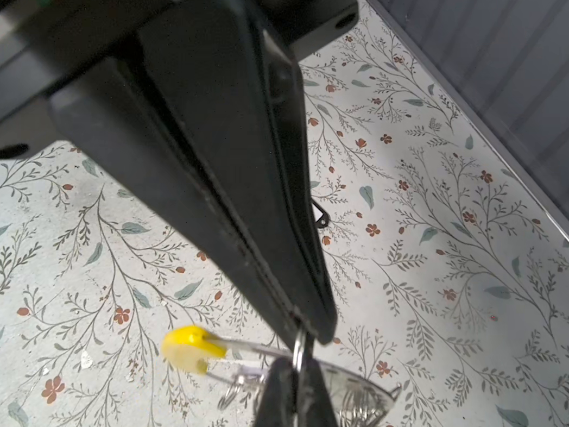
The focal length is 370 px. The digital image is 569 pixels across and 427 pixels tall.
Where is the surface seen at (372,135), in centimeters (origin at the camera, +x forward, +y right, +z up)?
(51.8, 12.8, 10.8)

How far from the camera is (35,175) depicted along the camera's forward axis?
1.446ft

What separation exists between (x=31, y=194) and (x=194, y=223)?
1.445 feet

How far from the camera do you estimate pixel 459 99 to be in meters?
0.58

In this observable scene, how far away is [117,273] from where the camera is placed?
39.9cm

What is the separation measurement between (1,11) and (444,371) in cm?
42.3

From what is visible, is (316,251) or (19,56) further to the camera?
(316,251)

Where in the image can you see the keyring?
[299,353]

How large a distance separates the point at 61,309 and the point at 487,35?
642 millimetres

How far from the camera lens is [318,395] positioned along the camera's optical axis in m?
0.08

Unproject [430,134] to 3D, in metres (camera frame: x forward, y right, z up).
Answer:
(0.527, 0.218, 0.112)

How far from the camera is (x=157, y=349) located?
1.215ft

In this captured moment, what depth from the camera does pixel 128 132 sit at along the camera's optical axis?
7.4cm

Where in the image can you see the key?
(359,408)

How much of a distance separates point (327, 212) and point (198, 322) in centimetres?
18.5

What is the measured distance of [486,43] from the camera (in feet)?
1.72

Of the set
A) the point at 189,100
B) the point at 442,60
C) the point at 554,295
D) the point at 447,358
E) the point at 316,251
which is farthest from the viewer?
the point at 442,60

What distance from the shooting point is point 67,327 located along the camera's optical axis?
1.221 feet

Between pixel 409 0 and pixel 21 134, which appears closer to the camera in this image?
pixel 21 134
